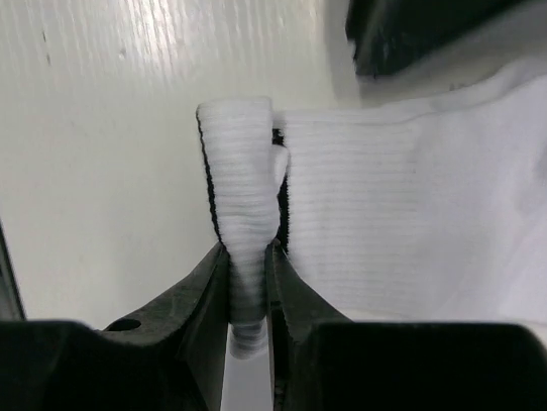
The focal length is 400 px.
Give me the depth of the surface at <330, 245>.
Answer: 152 millimeters
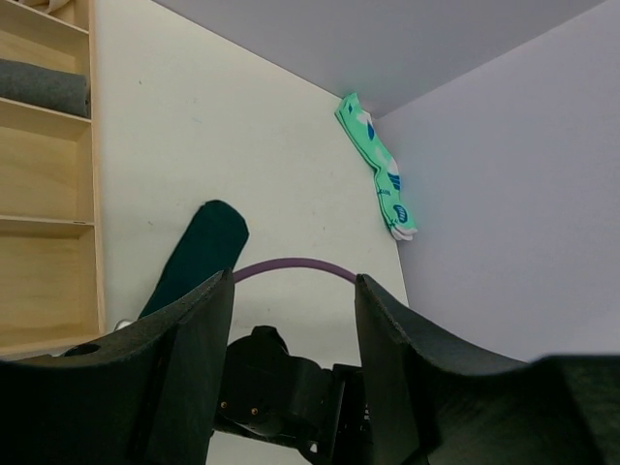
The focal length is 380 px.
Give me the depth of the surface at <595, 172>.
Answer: 688 millimeters
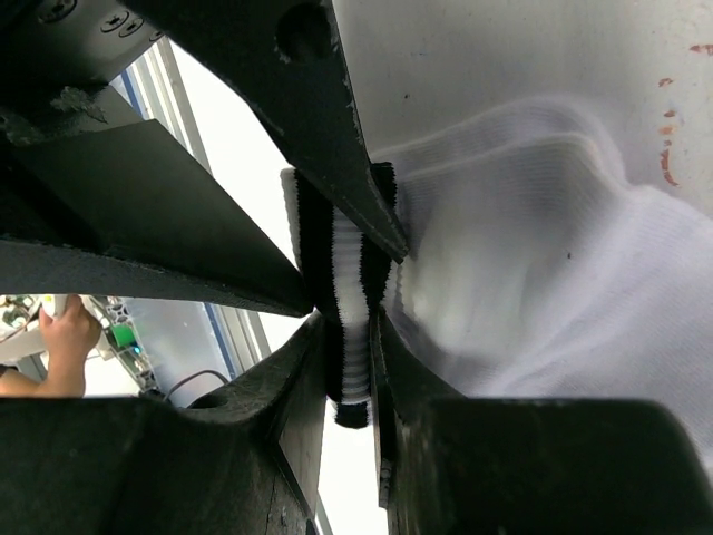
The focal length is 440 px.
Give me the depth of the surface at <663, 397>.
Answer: 95 millimeters
